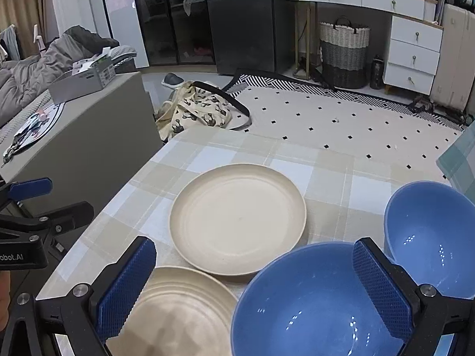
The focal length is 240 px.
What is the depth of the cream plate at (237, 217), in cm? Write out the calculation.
True span ≈ 19.6 cm
Opposite edges: (180, 254), (292, 182)
Span in the image = √((292 − 180)² + (254 − 182)²) = 133 px
Distance from the camera = focal length × true span / span in the image = 240 × 19.6 / 133 = 35.4 cm
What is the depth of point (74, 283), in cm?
27.0
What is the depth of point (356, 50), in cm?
128.0
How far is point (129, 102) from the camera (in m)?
0.537
